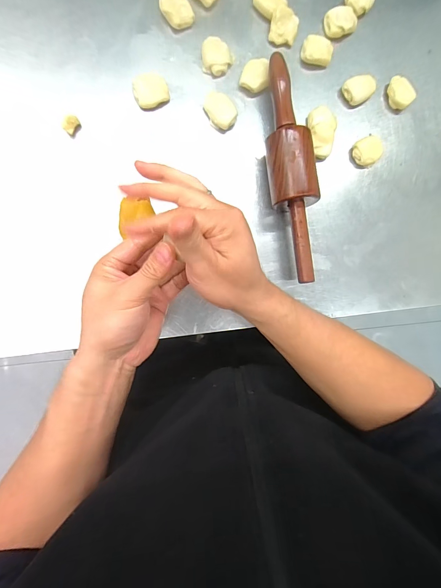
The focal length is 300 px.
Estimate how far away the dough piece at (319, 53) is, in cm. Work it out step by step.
Endpoints: (317, 34), (317, 67)
Real size ≈ 4.6 cm
Size in pixels = 67 − 34 = 33 px
Depth = focal length × real size ÷ size in pixels = 300 × 4.6 ÷ 33 = 41.8 cm
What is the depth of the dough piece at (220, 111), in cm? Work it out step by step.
Endpoints: (220, 92), (220, 131)
Real size ≈ 5.2 cm
Size in pixels = 131 − 92 = 39 px
Depth = focal length × real size ÷ size in pixels = 300 × 5.2 ÷ 39 = 40.0 cm
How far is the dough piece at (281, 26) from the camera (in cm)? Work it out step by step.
Endpoints: (283, 5), (283, 46)
Real size ≈ 5.7 cm
Size in pixels = 46 − 5 = 41 px
Depth = focal length × real size ÷ size in pixels = 300 × 5.7 ÷ 41 = 41.7 cm
